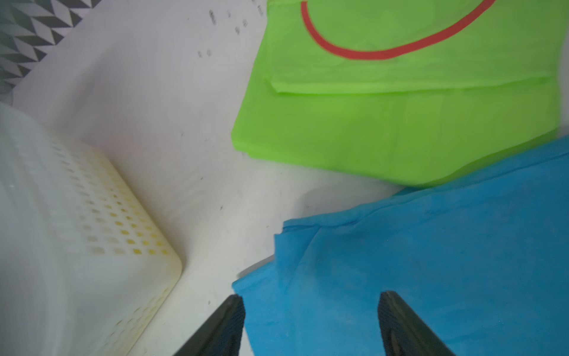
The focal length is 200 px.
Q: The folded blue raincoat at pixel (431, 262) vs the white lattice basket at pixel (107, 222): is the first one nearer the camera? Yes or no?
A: Yes.
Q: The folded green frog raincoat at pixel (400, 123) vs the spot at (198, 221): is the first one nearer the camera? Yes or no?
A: Yes.
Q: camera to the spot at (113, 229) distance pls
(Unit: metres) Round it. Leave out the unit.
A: 0.16
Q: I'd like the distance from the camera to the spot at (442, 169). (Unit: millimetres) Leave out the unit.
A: 130
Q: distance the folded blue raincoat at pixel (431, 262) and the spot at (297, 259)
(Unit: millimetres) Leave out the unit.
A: 87
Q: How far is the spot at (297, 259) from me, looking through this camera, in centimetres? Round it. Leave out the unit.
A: 15
